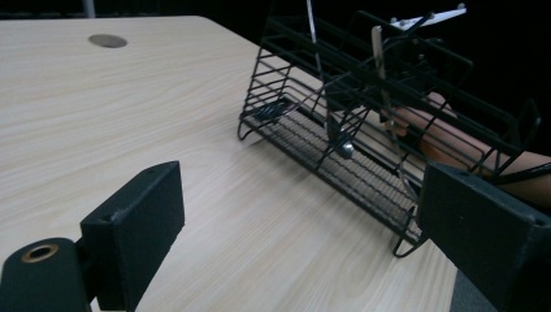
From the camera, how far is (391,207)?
0.952 feet

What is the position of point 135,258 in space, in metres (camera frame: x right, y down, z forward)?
(-0.033, 0.024, 0.067)

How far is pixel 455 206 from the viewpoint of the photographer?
8.0 centimetres

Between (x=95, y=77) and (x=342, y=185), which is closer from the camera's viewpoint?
(x=342, y=185)

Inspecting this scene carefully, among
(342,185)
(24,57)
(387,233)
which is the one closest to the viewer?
(387,233)

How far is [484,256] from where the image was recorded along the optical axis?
0.231ft

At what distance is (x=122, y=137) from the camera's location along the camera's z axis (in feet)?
0.876

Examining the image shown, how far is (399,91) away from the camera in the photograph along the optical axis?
0.615 feet

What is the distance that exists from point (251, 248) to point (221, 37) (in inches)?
17.87

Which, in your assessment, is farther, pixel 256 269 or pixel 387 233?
pixel 387 233

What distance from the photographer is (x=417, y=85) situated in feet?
1.046

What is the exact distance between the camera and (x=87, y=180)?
0.221 m

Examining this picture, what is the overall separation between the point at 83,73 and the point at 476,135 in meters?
0.394

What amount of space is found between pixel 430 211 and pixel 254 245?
0.151m

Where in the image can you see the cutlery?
[377, 42]

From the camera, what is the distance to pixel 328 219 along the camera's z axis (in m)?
0.257

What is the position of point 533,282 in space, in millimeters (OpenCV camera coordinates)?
(57, 28, 63)

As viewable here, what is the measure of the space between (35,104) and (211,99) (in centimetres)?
17.6
